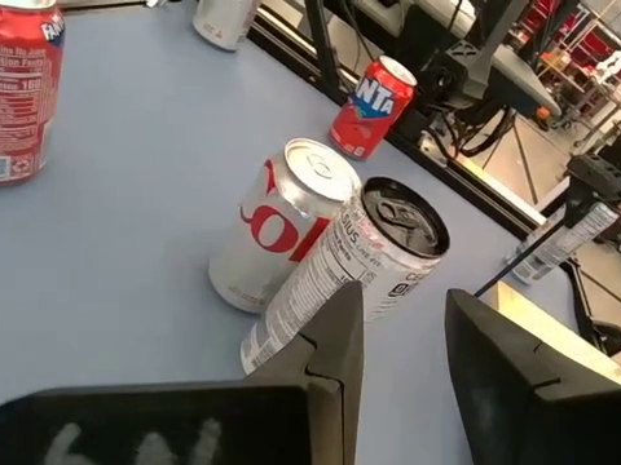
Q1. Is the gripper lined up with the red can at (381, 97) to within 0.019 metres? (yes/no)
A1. no

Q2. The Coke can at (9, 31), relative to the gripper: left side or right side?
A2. I'm going with left.

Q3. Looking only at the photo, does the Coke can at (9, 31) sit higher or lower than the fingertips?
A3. The Coke can at (9, 31) is higher in the photo.

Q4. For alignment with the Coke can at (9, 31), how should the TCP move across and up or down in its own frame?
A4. It's 18.9 centimetres to the left and 7.7 centimetres up in the gripper's frame.

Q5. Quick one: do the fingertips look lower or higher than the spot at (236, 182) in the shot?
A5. In the shot, the fingertips appear lower than the spot at (236, 182).

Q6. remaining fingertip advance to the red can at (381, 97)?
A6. I'd say 43.1 centimetres.

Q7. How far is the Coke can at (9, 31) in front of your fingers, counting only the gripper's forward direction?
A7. 13.0 centimetres in the pointing direction.

